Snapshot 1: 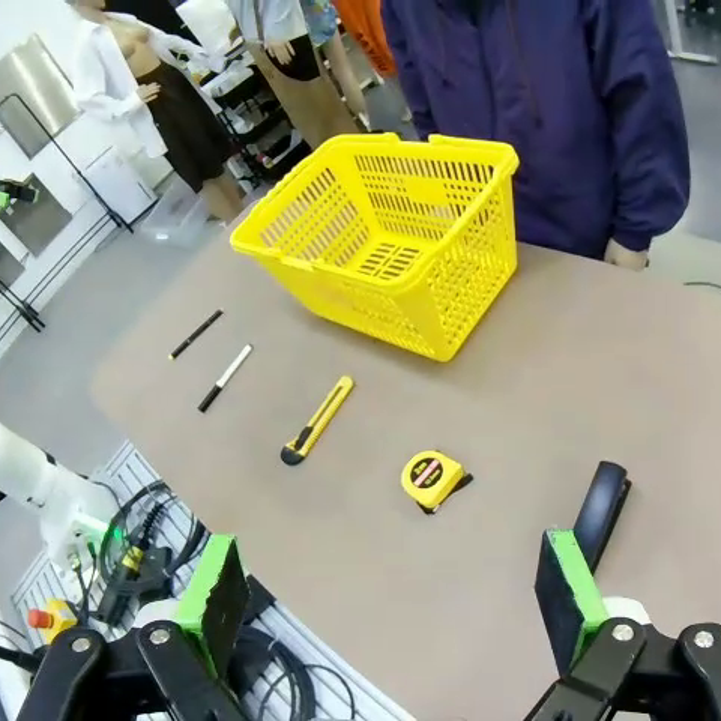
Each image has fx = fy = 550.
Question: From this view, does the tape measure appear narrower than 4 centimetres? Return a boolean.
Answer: False

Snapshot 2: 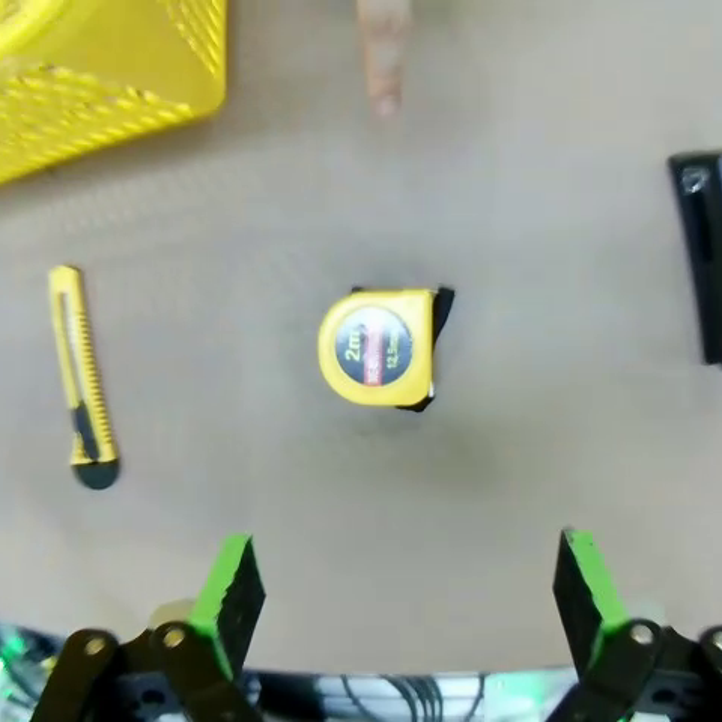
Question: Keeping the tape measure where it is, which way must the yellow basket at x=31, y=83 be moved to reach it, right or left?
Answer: Right.

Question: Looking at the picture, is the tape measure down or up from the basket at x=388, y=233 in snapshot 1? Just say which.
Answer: Down.

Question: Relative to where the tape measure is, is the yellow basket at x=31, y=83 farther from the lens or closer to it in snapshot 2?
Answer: Closer.

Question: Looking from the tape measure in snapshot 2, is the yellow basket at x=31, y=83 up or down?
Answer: Up.

